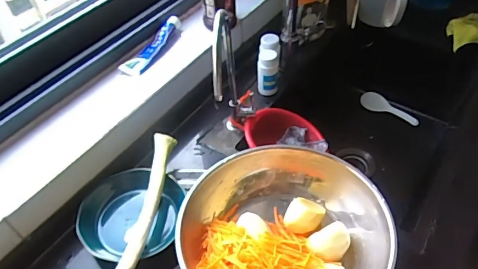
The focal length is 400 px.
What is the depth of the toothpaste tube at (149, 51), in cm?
78.9
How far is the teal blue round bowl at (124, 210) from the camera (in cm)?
65.0
